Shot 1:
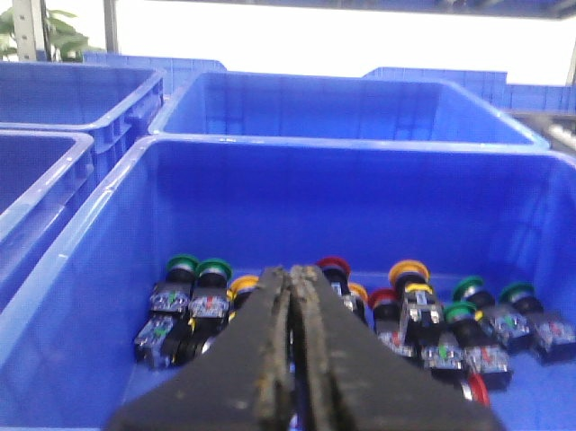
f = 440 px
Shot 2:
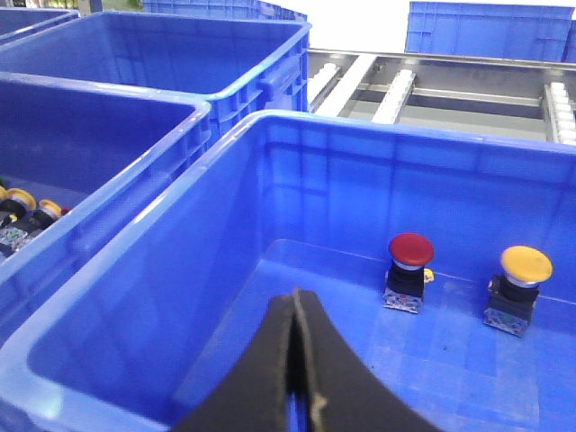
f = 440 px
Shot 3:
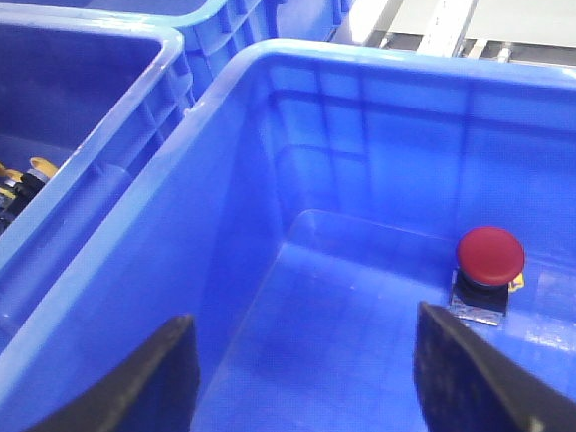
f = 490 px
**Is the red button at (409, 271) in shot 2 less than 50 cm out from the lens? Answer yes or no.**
Yes.

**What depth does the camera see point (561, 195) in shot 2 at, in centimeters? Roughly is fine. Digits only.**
35

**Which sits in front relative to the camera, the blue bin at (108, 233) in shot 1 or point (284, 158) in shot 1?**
blue bin at (108, 233) in shot 1

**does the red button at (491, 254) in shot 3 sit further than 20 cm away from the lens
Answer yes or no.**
Yes.

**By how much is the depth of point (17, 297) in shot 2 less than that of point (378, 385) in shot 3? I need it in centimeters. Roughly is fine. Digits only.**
5

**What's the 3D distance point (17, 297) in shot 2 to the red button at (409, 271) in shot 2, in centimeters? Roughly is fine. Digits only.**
28

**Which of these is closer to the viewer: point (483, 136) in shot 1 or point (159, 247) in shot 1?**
point (159, 247) in shot 1

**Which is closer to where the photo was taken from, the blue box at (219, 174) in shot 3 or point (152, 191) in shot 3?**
point (152, 191) in shot 3

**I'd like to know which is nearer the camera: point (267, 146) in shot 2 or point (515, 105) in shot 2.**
point (267, 146) in shot 2

